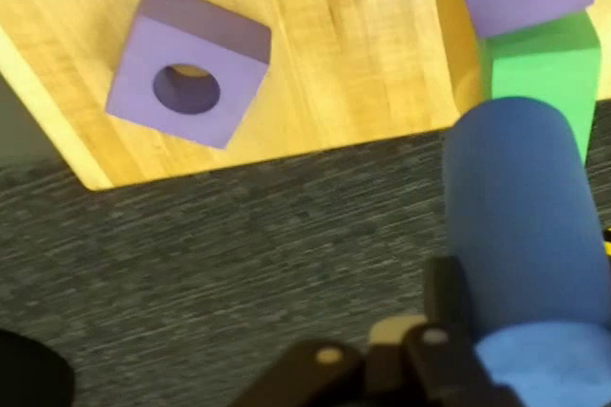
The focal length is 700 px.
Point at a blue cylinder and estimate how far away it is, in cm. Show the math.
Pixel: (527, 213)
Edge pixels: (465, 276), (603, 242)
Size in the image = sqrt((603 - 465)^2 + (276 - 242)^2) = 142 px
Physical size: about 3.4 cm
Depth = focal length * physical size / size in the image = 700 * 3.4 / 142 = 16.8 cm
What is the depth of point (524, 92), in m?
0.235
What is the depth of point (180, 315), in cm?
267.2
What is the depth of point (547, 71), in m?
0.229
